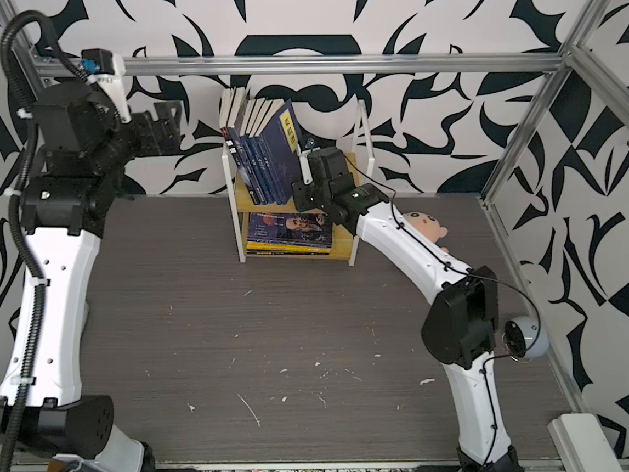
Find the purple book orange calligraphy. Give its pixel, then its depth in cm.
(233, 136), 80.4 cm
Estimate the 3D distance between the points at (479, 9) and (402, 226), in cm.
57.9
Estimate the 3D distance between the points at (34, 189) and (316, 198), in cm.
45.9
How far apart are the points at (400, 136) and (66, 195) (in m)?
0.923
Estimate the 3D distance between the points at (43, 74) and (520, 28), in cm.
108.1
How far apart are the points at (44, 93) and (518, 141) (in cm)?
112.0
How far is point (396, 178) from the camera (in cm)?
124.8
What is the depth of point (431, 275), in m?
0.580
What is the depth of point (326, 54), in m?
0.959
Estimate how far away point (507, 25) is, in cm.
91.1
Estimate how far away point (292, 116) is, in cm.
89.5
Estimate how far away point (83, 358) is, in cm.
92.8
